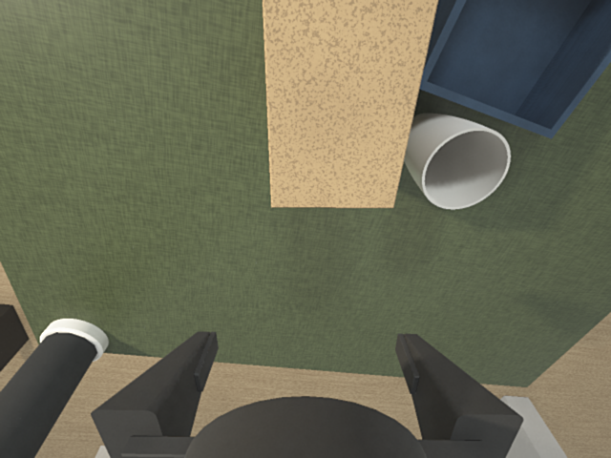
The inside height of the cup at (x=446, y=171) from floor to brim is 9.2 cm.
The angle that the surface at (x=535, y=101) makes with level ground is 90°.
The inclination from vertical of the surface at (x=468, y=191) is 2°.
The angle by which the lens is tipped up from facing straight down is 33°.
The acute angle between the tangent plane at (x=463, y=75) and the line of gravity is 90°.
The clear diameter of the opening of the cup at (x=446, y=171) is 6.6 cm.
